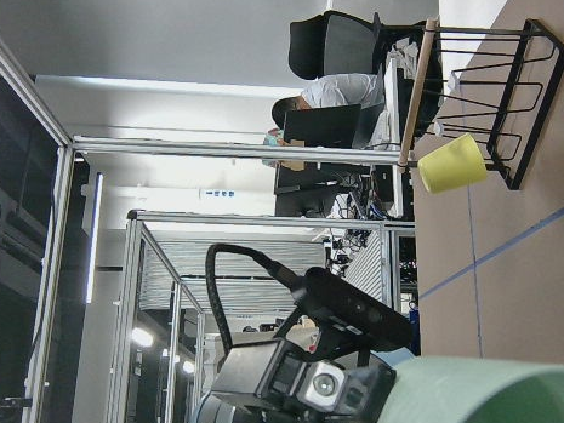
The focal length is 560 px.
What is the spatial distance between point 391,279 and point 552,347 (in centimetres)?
135.7

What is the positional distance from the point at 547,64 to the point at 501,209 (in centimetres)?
25.3

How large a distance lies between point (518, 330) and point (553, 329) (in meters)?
0.109

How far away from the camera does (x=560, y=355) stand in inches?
28.33

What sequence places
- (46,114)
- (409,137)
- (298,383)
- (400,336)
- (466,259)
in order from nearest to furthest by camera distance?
(298,383) → (400,336) → (409,137) → (466,259) → (46,114)

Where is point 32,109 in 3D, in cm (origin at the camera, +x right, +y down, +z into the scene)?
(-55.7, -22.7, 129.8)

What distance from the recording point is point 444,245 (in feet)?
4.014

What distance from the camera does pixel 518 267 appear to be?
2.801 feet

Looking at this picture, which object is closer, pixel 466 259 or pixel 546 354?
pixel 546 354

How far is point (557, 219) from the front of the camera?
2.429ft

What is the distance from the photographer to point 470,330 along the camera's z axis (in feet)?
3.448

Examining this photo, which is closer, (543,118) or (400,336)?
(400,336)

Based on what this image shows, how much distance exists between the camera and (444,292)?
1.210 metres

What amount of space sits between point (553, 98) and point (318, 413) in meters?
0.649

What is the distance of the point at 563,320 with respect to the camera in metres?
0.716

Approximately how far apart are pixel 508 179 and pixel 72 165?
1.109 meters

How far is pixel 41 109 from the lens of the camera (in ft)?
4.306

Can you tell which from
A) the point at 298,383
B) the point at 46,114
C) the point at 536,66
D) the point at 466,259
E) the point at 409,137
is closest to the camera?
the point at 298,383

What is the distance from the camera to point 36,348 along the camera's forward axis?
130.0 cm

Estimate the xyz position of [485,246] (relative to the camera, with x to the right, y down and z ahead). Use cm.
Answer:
(36.7, 6.3, 99.1)

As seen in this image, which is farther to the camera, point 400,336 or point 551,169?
point 551,169

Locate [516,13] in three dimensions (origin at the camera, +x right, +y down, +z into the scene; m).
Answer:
(0.377, -0.319, 0.898)

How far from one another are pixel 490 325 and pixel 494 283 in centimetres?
7.6
